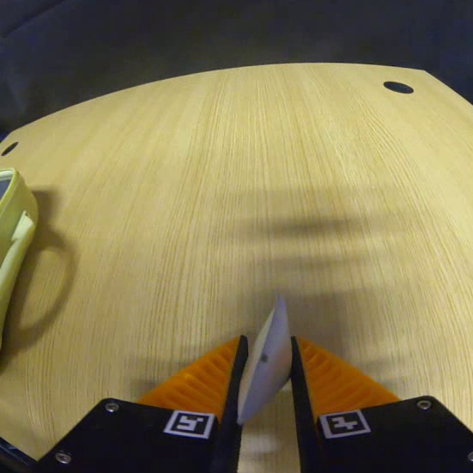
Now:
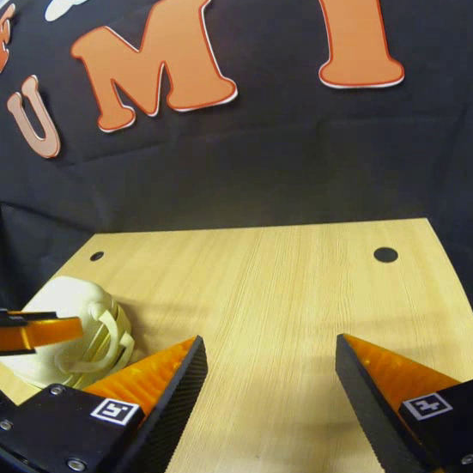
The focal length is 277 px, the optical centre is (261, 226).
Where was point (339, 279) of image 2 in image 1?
[354, 112]
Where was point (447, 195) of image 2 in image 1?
[447, 53]
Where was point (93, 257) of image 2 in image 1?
[5, 152]
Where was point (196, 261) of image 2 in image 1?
[140, 115]
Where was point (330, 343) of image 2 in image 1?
[383, 181]
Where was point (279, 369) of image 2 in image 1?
[323, 224]
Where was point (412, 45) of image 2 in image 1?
out of view
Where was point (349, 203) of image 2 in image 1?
[342, 44]
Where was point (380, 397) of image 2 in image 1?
on the gripper
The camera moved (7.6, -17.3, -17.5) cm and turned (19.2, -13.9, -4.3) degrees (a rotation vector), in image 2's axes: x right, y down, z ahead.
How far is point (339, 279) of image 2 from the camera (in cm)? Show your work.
Match in image 1: (354, 112)
Lens distortion: too large to triangulate
Depth by eye ≈ 52.7 cm
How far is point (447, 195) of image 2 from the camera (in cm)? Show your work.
Match in image 1: (447, 53)
Lens distortion: too large to triangulate
Depth by eye ≈ 56.3 cm
